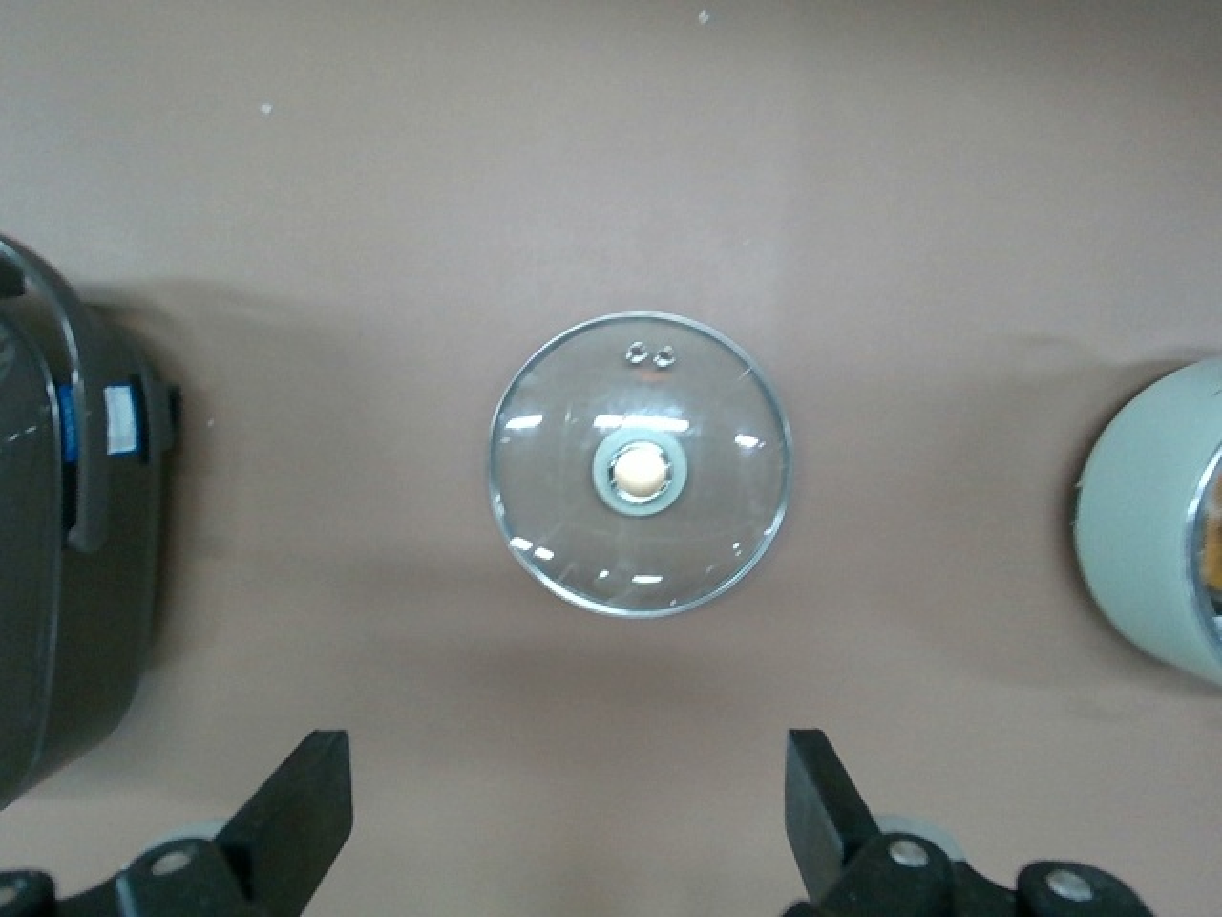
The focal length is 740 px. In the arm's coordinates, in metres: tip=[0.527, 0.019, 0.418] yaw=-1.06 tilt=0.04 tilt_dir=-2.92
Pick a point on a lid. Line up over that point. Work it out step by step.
Lid: pixel (638, 469)
Going straight down, the gripper lands at: (609, 485)
Error right in the picture ≈ 0.022 m
Error up in the picture ≈ 0.014 m
Picture right, in the arm's axes = (cos(yaw), sin(yaw)) = (cos(-1.06), sin(-1.06)) = (0.489, -0.872)
Picture up, in the arm's axes = (-sin(yaw), cos(yaw)) = (0.872, 0.489)
Move = error right × picture right + error up × picture up = 0.022 × (0.489, -0.872) + 0.014 × (0.872, 0.489) = (0.023, -0.012) m
New position = tip + move = (0.527, 0.019) + (0.023, -0.012) = (0.550, 0.007) m
Length of the move = √(0.023² + (-0.012)²) = 0.026 m
Lined up to begin with (within 0.02 m)? 0.026 ≥ 0.02, so no
